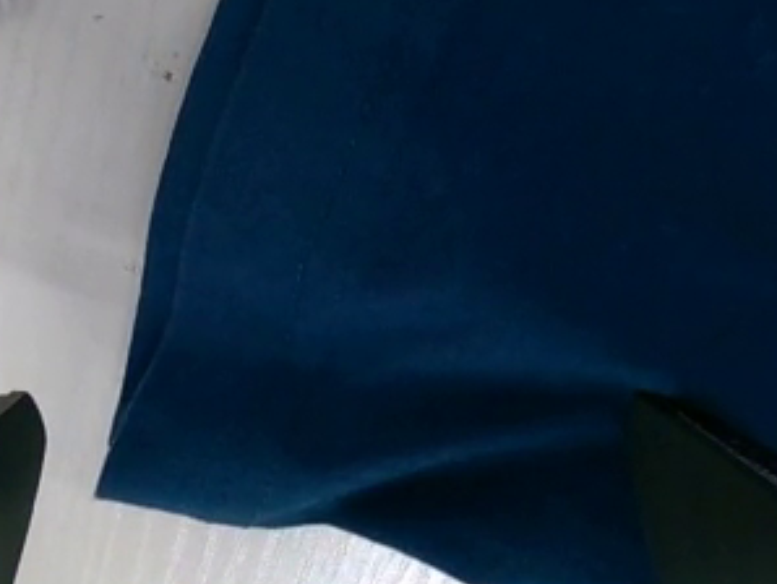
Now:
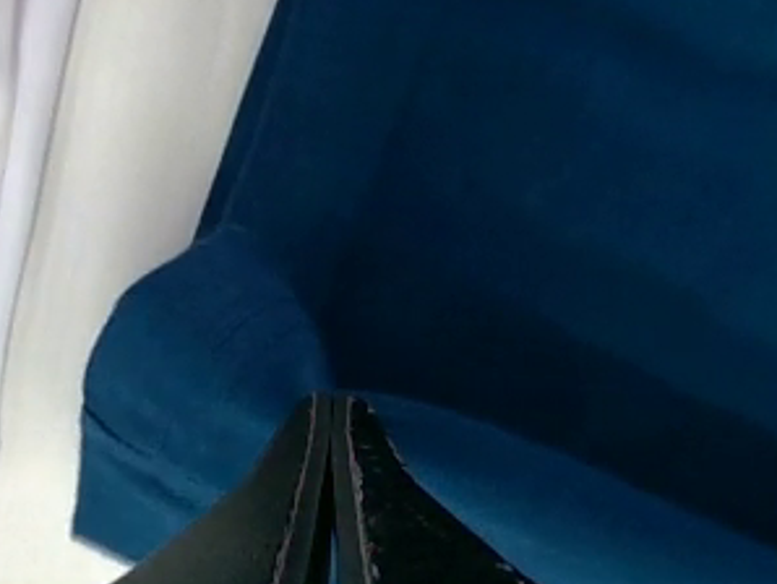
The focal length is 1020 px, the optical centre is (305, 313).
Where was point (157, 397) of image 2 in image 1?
moved
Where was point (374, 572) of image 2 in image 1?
on the gripper
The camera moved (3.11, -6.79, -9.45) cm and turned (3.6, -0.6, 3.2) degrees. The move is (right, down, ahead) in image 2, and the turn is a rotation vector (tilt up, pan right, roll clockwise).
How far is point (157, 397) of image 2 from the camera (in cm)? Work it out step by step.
In image 1: it moved, so can't triangulate
Depth ≈ 16.0 cm
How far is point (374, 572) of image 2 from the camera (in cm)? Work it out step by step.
In image 1: it moves with the camera, so can't triangulate
Depth ≈ 8.3 cm
